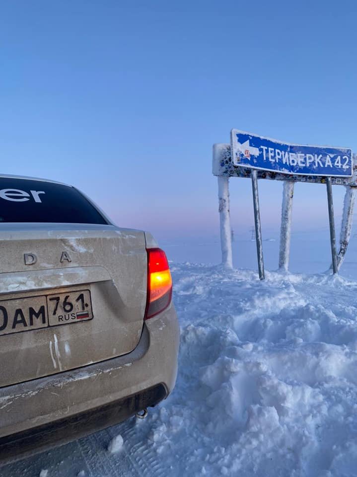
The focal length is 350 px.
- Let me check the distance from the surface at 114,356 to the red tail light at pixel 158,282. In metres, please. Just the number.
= 0.41
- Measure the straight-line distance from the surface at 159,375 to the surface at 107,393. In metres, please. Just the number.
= 0.27
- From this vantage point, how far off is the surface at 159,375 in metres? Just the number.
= 1.75
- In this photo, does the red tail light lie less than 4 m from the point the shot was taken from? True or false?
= True.
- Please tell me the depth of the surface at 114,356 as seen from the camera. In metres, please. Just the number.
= 1.68
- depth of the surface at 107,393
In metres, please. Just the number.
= 1.63
